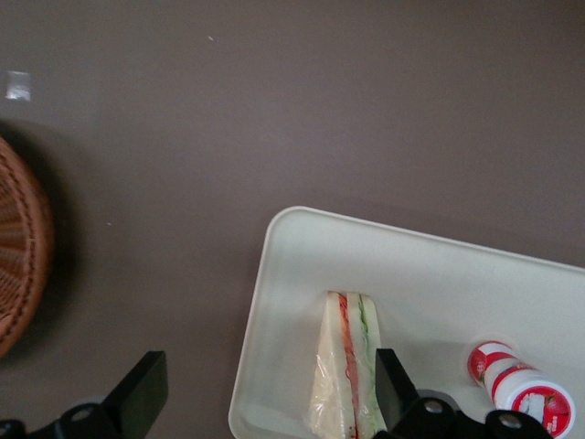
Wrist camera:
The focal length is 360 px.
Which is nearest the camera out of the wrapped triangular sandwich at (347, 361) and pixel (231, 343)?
wrapped triangular sandwich at (347, 361)
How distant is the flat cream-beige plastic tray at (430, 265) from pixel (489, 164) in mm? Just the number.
115
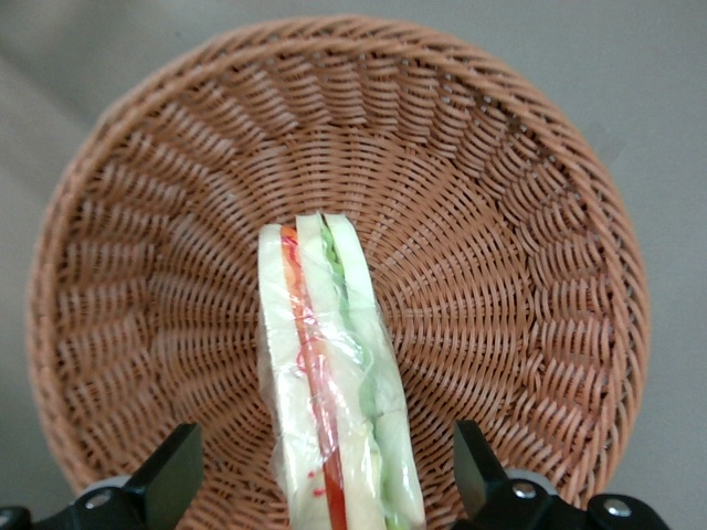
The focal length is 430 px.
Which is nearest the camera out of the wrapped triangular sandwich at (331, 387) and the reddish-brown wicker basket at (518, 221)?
wrapped triangular sandwich
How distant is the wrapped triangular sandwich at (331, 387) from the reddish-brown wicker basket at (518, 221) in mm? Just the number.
137
